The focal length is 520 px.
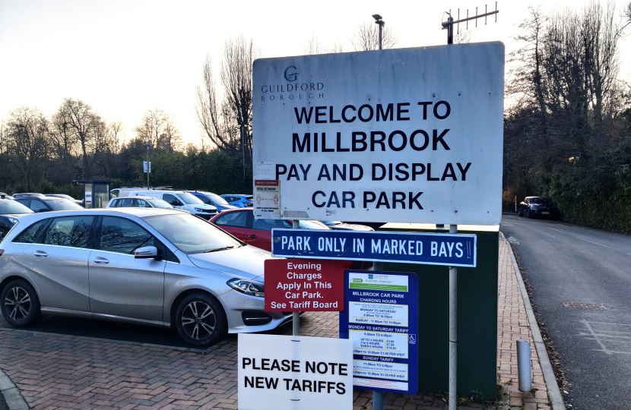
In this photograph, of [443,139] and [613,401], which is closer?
[443,139]

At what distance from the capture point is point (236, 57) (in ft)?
150

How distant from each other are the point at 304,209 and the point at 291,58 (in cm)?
108

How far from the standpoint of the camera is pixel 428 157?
3.42 meters

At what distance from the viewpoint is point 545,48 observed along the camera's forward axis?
34.1 m

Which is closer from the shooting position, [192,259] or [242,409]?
[242,409]

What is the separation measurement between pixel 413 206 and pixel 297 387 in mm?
1462

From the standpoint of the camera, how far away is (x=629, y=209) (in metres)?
24.7

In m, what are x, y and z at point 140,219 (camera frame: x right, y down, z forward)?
(-2.20, 0.18, 6.58)

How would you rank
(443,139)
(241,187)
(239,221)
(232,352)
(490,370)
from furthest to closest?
(241,187) → (239,221) → (232,352) → (490,370) → (443,139)

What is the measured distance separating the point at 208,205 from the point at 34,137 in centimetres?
2874

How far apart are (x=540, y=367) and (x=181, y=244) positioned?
4.33m

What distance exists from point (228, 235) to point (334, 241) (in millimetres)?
4221

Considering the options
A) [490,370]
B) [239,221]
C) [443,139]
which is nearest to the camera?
[443,139]

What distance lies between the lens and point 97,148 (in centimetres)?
5444

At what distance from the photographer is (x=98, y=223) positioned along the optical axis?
6750 millimetres

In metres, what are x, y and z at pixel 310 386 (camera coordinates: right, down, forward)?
(-0.03, 1.24, 3.56)

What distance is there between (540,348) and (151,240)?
4.78 metres

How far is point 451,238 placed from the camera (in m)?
3.24

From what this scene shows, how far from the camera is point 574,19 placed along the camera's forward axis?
109 ft

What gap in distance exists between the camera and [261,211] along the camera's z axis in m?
3.73

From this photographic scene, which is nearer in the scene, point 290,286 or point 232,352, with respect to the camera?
point 290,286

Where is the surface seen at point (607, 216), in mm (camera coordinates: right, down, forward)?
(15000, 606, 26969)
